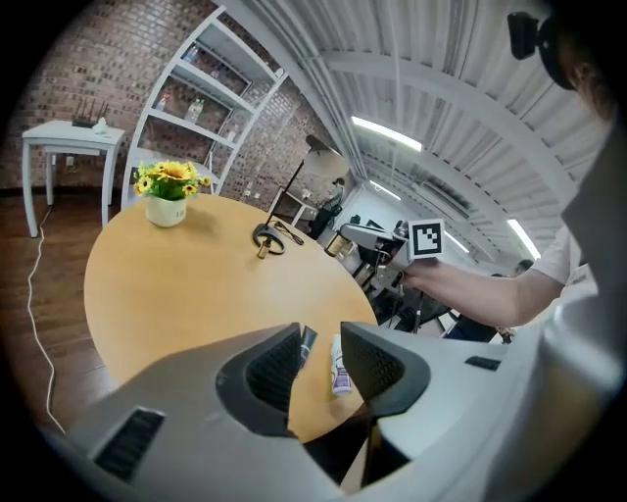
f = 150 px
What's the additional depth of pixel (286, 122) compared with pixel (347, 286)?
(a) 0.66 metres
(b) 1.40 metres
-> (b)
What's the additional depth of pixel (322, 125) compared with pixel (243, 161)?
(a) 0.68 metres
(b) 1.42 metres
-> (a)
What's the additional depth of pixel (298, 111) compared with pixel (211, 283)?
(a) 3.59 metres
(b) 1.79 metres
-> (b)
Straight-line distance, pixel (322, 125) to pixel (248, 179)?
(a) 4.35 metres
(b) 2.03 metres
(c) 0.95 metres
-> (b)
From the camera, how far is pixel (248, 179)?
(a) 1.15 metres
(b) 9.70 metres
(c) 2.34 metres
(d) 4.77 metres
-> (c)
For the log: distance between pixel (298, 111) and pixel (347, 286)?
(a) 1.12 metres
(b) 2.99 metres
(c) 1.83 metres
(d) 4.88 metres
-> (b)
